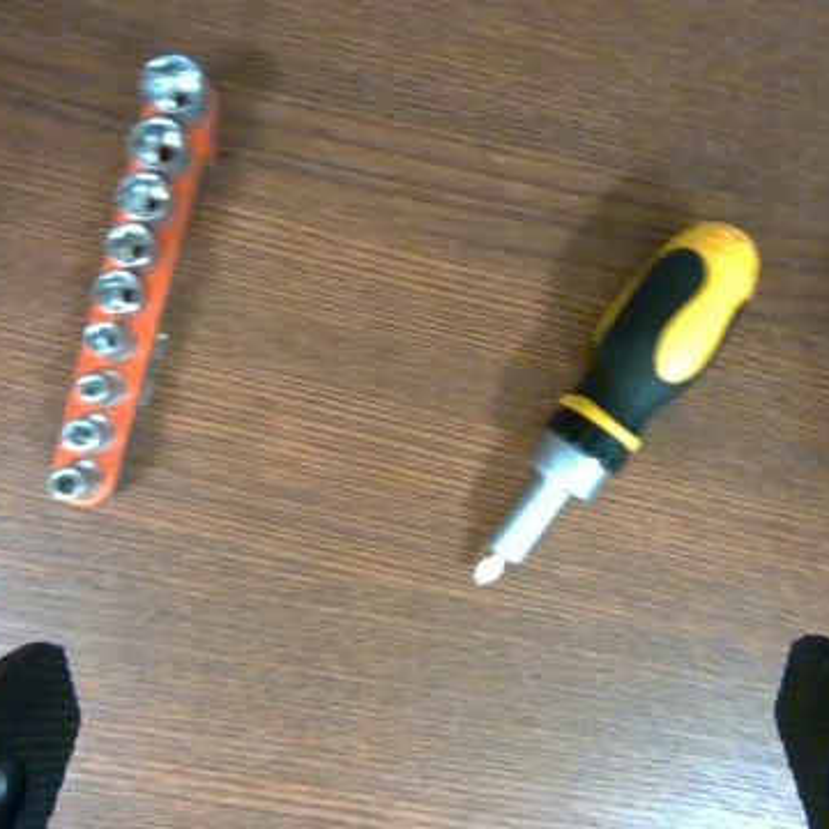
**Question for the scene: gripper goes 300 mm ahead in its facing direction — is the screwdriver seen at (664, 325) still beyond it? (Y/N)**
N

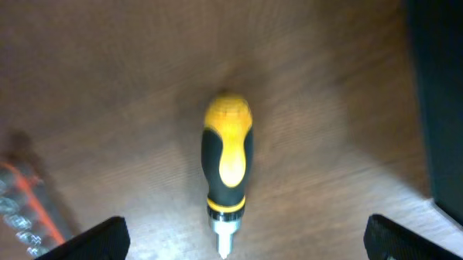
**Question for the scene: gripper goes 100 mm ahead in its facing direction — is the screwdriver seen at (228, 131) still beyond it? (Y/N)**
N

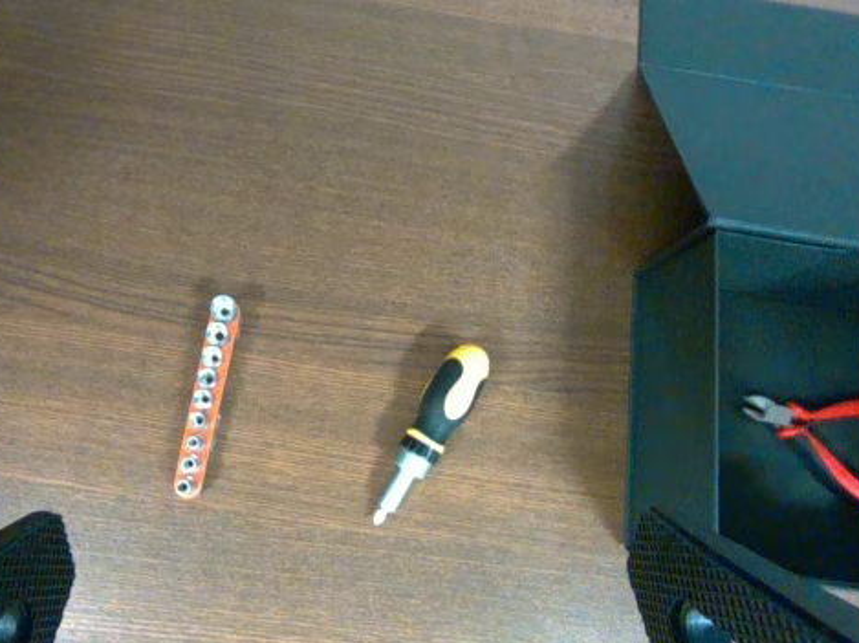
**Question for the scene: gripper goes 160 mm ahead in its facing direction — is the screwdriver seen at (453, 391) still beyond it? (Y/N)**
Y

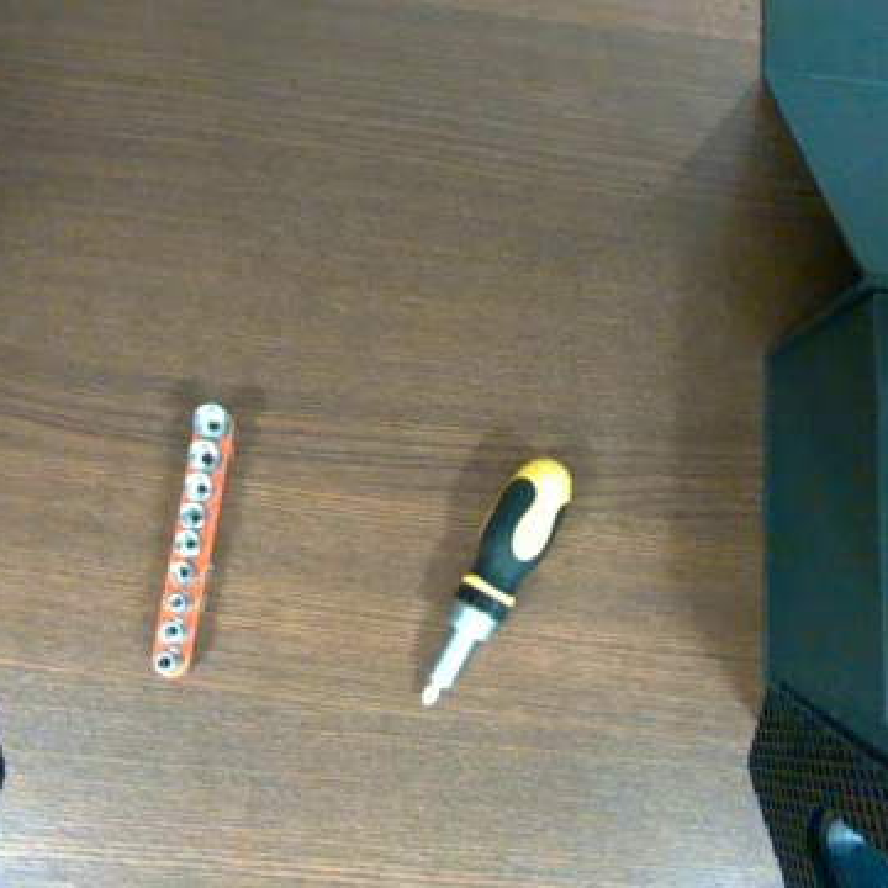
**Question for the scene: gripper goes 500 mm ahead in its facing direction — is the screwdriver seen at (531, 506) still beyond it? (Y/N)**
N

